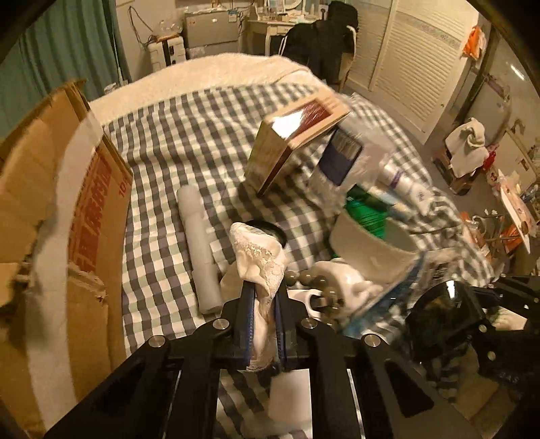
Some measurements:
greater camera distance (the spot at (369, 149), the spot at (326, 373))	the spot at (369, 149)
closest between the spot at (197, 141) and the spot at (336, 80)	the spot at (197, 141)
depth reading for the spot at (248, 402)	0.122 metres
